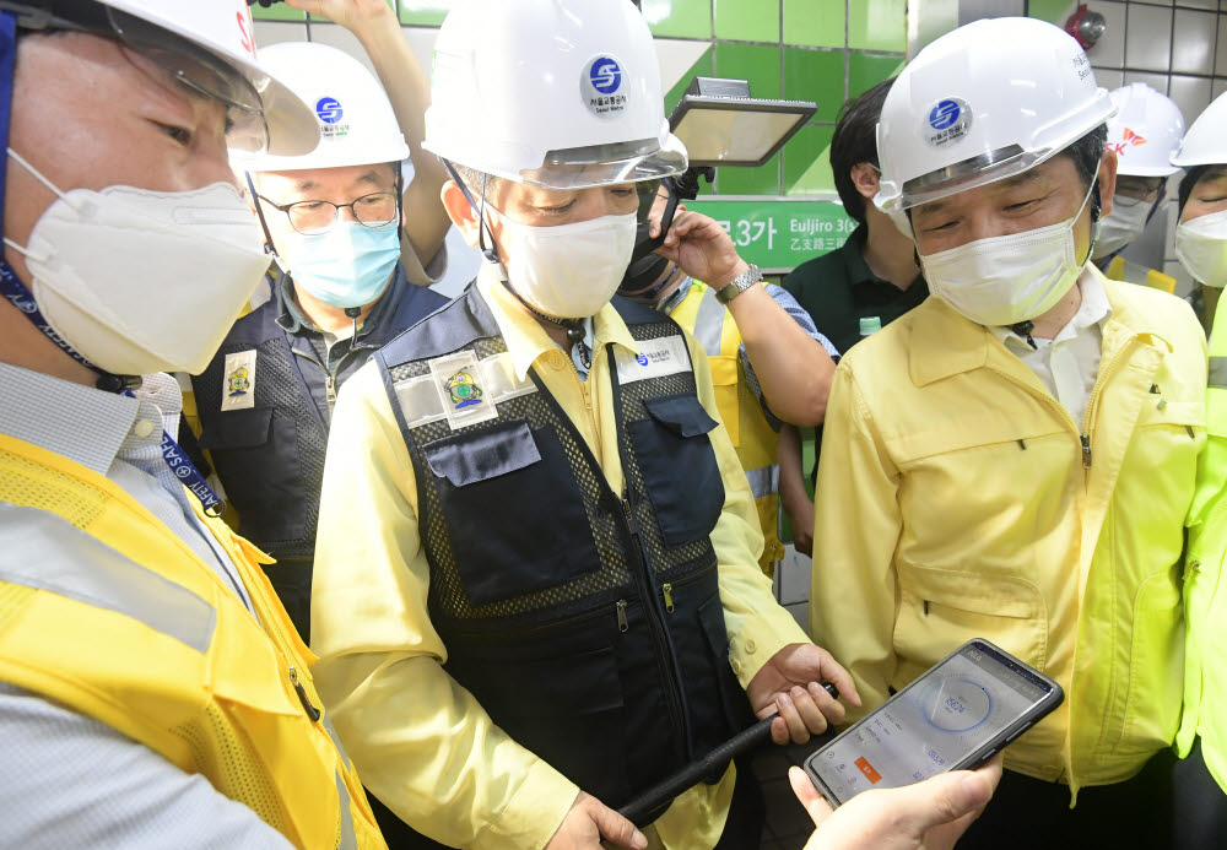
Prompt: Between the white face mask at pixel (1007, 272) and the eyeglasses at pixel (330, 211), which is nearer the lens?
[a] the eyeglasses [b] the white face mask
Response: b

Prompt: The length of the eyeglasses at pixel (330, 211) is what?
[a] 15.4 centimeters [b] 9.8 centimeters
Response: a

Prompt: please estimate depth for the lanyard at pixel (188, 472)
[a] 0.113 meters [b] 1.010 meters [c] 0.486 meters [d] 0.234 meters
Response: c

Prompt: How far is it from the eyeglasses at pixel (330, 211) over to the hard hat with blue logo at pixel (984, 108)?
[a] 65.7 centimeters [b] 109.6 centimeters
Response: a

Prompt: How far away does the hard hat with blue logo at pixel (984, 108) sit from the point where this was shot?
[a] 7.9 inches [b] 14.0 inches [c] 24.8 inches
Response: c

